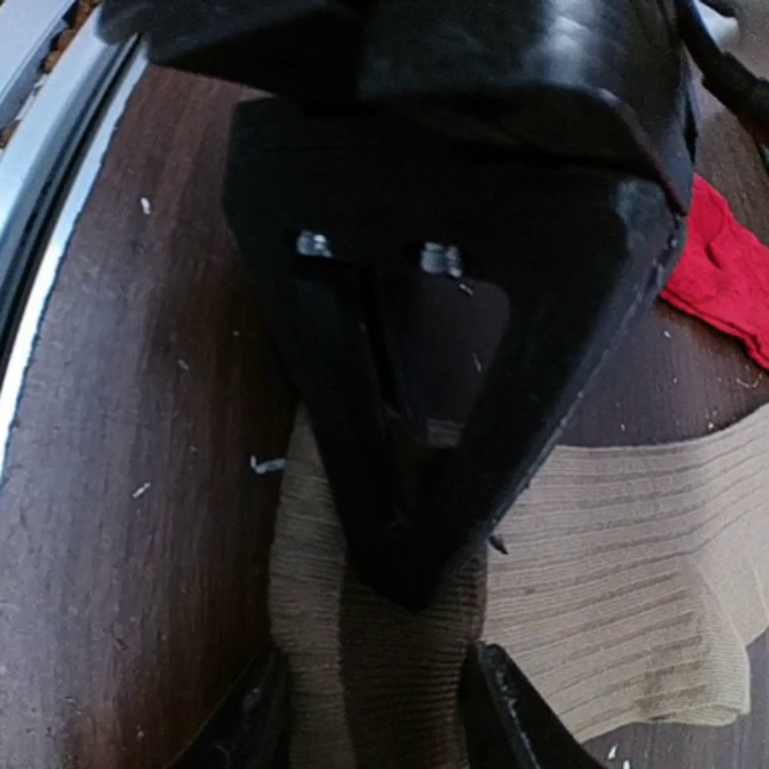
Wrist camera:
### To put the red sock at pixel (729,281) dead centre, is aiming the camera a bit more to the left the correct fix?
no

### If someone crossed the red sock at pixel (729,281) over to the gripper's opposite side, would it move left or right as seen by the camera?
left

